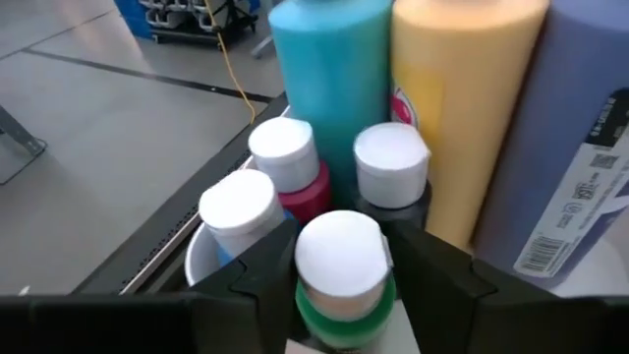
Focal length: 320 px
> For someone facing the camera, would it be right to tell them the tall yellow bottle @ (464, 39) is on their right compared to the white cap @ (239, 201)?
no
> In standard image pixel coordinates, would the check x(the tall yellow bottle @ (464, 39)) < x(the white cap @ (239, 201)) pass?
no
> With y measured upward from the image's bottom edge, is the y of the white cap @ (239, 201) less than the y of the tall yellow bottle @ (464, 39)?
yes
